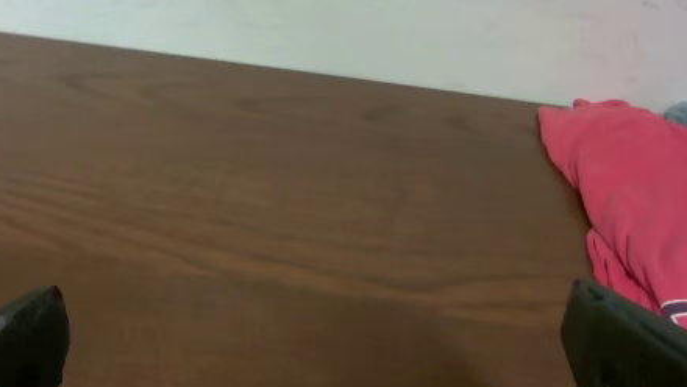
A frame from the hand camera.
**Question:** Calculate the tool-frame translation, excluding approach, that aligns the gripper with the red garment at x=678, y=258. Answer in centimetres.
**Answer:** Right by 23.8 cm, down by 13.5 cm

